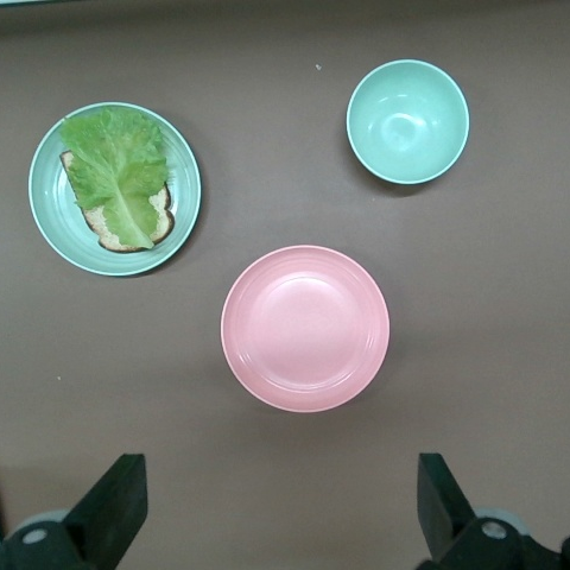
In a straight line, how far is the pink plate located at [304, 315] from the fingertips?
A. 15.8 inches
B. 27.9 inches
A. 15.8 inches

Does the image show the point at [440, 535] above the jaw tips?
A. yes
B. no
B. no

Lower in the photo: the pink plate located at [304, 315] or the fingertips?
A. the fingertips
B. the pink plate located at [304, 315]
A. the fingertips

